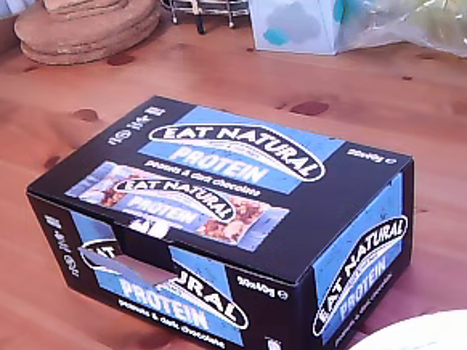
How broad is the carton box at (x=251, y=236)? It measures about 16.3 cm.
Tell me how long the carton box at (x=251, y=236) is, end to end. close to 24.5 cm
